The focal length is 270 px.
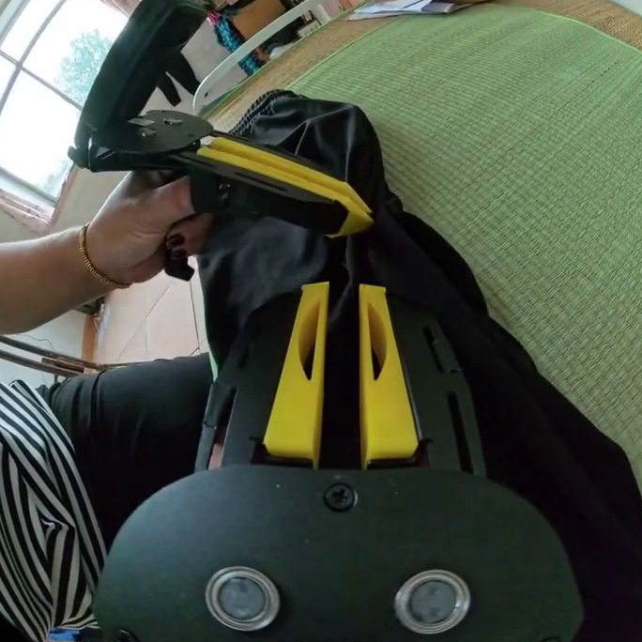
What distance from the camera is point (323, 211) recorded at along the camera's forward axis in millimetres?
138

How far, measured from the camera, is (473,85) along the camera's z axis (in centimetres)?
20.1

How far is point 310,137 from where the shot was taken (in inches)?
9.58

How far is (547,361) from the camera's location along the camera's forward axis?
13.5cm

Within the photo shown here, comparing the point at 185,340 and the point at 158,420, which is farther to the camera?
the point at 185,340

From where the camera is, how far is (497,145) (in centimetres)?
17.9

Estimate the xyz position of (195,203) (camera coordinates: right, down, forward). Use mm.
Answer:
(-70, -62, 127)

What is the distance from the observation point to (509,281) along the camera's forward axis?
0.16 m

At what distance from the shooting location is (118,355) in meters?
2.00

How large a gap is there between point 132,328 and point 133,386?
206.6 cm

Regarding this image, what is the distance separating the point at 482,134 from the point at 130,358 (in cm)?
238.4

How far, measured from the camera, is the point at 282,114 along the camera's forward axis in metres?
0.30

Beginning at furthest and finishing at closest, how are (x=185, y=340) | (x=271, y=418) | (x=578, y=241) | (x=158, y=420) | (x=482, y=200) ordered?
(x=185, y=340) → (x=158, y=420) → (x=482, y=200) → (x=578, y=241) → (x=271, y=418)

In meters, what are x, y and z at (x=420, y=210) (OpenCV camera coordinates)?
(0.088, -0.097, 0.211)

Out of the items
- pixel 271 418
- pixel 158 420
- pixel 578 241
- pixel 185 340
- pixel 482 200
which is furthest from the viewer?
pixel 185 340

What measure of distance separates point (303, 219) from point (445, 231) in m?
0.13

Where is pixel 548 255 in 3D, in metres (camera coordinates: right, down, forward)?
(0.167, -0.044, 0.145)

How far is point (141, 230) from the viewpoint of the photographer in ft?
0.45

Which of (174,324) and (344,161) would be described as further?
(174,324)

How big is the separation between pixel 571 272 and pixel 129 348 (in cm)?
248.9

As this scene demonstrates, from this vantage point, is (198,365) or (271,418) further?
(198,365)

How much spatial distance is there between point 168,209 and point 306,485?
5.92 inches

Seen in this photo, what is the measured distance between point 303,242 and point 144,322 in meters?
2.06
